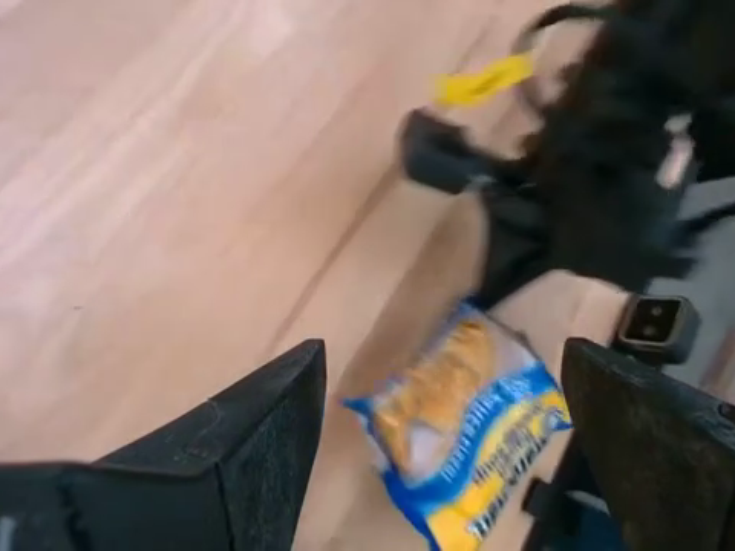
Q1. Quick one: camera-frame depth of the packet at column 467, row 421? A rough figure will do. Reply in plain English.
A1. As far as I can tell, the packet at column 467, row 421 is 27 centimeters from the camera.

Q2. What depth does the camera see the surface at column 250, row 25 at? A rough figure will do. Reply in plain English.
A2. The distance between the lens and the surface at column 250, row 25 is 28 centimeters.

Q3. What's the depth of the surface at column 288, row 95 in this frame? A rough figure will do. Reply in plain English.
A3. From where the picture was taken, the surface at column 288, row 95 is about 29 centimeters away.

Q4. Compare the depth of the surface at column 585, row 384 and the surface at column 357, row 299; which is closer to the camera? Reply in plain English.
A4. Of the surface at column 585, row 384 and the surface at column 357, row 299, the one in front from the camera's view is the surface at column 585, row 384.

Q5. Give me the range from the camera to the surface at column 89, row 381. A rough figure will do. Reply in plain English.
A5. In camera coordinates, the surface at column 89, row 381 has a depth of 24 centimeters.

